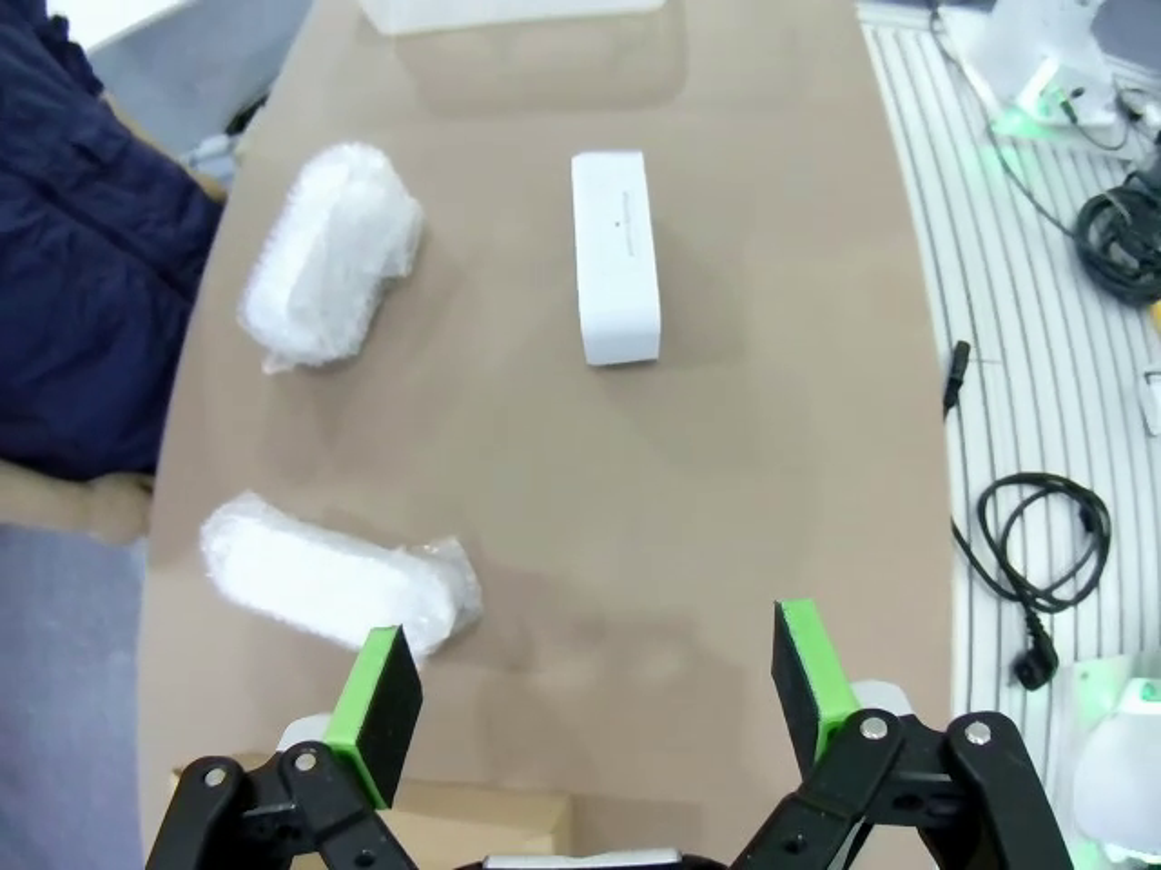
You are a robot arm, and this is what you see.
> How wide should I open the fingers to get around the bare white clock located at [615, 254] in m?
Maybe 0.05 m.
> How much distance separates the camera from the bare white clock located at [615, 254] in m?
I'd estimate 0.38 m.
